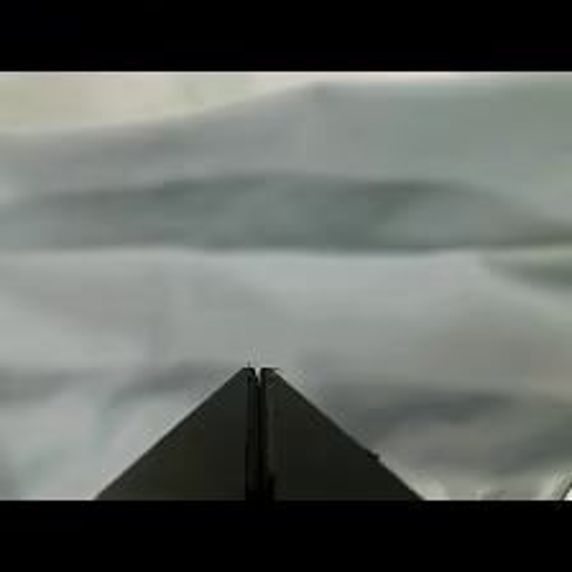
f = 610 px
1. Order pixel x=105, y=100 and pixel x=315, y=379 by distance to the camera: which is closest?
pixel x=105, y=100
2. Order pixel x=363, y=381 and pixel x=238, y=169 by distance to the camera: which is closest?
pixel x=238, y=169
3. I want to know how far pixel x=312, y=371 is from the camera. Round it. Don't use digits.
thirteen inches
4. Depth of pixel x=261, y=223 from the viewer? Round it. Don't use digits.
twelve inches
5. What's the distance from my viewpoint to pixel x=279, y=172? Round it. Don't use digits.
thirteen inches
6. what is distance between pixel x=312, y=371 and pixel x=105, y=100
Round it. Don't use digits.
seven inches
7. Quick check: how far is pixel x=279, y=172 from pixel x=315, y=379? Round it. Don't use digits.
four inches
